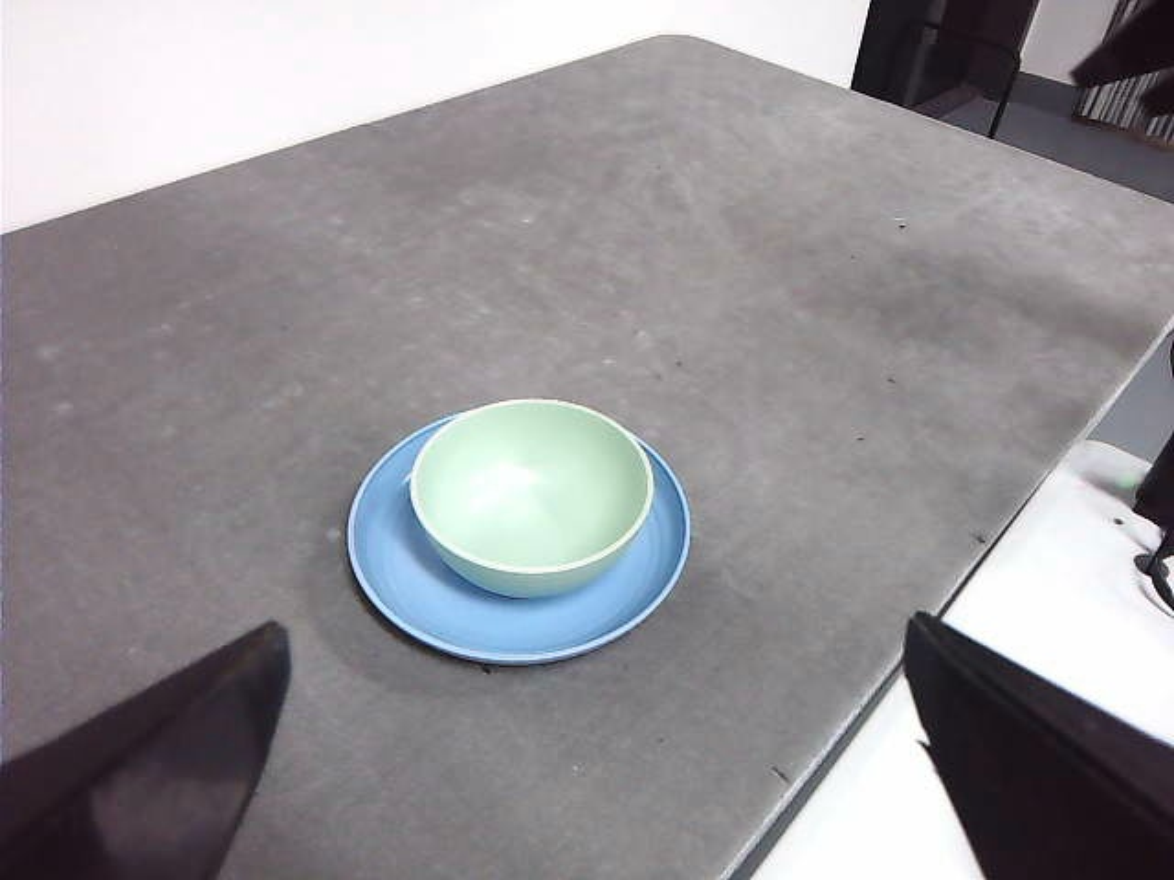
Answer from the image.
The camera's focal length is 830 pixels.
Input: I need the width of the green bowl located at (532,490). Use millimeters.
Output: Approximately 136 millimeters
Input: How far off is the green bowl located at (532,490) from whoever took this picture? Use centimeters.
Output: Approximately 52.5 centimeters
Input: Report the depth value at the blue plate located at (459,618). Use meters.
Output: Approximately 0.459 meters
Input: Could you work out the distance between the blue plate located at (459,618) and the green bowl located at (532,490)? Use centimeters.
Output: Approximately 10.0 centimeters
